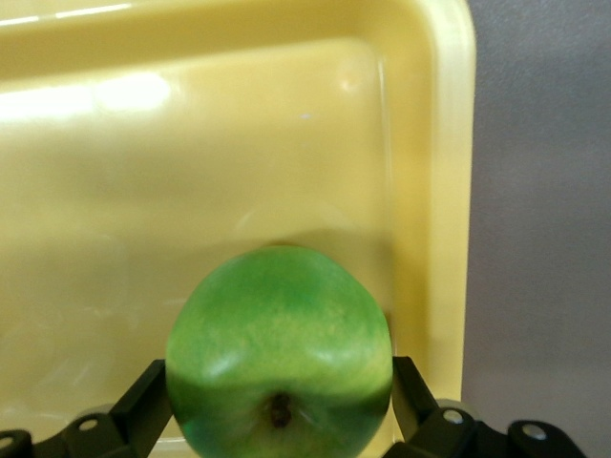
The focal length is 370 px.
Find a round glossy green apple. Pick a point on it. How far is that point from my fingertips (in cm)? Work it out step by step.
Where the fingertips would meet: pixel (283, 364), depth ≈ 16.4 cm
Round glossy green apple: pixel (278, 352), depth ≈ 10.3 cm
Forward = object depth - fingertip depth = 10.3 - 16.4 = -6.1 cm
Right of the fingertips ≈ 0.3 cm
Down from the fingertips ≈ -2.6 cm
Total distance = √(forward² + right² + down²) = √((-6.1)² + 0.3² + (-2.6)²) = 6.6 cm
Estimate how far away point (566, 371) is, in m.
0.18
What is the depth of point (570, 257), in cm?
16.3
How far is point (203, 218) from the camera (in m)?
0.16
